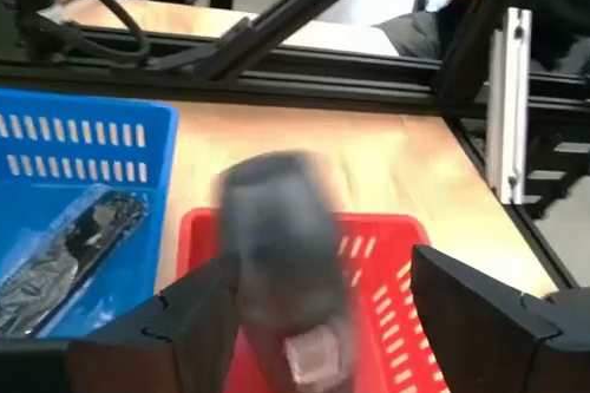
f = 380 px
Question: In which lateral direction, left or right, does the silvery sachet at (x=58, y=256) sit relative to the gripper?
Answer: The silvery sachet at (x=58, y=256)? left.

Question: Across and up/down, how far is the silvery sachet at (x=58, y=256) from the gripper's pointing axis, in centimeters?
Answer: The gripper should go 12.5 cm to the left and 3.9 cm down.

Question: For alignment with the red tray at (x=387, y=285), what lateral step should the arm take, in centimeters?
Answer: 3.9 cm to the right, more or less.

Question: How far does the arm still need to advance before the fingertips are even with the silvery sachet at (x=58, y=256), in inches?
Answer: Looks like 2.7 in.

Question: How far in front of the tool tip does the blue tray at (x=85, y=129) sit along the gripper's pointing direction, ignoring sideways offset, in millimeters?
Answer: Approx. 106 mm.

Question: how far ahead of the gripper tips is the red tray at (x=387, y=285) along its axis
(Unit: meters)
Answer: Still 0.068 m.

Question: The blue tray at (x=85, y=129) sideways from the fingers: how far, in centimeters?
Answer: About 11.9 cm to the left.

